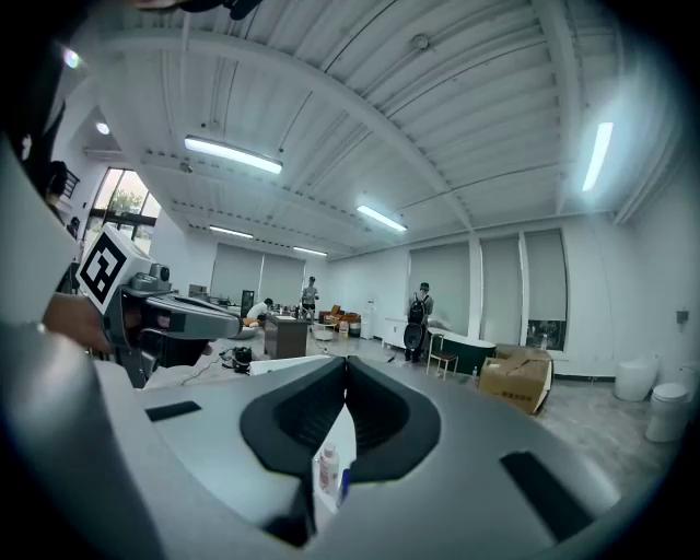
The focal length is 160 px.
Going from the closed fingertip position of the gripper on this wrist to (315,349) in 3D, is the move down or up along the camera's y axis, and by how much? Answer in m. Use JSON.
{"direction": "down", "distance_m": 1.540}

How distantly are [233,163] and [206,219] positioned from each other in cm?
294.7

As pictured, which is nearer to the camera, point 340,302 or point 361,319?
point 361,319

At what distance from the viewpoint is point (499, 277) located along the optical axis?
2635 millimetres

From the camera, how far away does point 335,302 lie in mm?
6655

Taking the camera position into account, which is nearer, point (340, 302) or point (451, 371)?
point (451, 371)

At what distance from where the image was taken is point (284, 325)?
7.514 ft

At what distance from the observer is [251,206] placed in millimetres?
3234

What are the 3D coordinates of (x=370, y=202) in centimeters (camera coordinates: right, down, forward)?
(36.6, -141.5, 296.9)

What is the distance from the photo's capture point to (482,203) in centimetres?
233.6

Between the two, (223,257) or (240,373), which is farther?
(223,257)

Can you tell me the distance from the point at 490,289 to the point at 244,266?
711.7cm

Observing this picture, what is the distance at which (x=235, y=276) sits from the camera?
517.6cm

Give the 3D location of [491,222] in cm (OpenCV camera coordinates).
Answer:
(272.5, -106.2, 254.6)

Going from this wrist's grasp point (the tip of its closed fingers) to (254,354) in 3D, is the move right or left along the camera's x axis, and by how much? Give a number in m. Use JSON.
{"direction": "left", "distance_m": 1.716}

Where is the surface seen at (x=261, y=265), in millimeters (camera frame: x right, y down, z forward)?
(-3245, -442, 5596)

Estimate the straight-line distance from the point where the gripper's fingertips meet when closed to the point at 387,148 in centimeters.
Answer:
227.2

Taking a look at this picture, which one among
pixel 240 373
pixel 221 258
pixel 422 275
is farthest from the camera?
pixel 221 258

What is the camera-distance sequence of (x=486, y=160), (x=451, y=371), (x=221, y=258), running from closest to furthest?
(x=486, y=160) < (x=451, y=371) < (x=221, y=258)

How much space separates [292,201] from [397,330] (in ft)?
11.38

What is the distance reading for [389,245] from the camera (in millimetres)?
4768

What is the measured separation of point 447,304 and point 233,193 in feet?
16.82

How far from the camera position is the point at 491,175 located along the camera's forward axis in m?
1.67

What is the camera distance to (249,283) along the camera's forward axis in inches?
212.52

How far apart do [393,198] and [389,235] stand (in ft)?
5.16

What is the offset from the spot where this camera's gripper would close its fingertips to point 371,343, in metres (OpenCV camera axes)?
(0.551, 1.728, 4.107)

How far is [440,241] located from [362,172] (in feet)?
8.51
